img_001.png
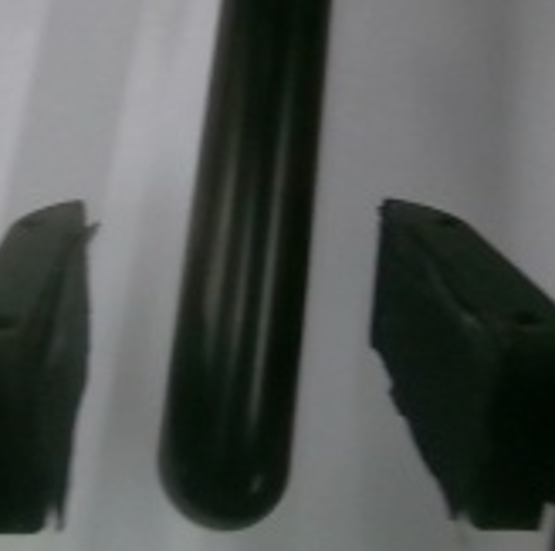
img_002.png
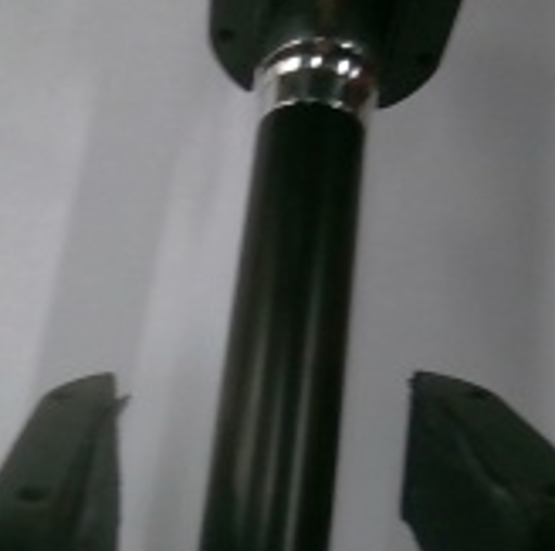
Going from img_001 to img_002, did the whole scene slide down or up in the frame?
down
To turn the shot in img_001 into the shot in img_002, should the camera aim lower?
no
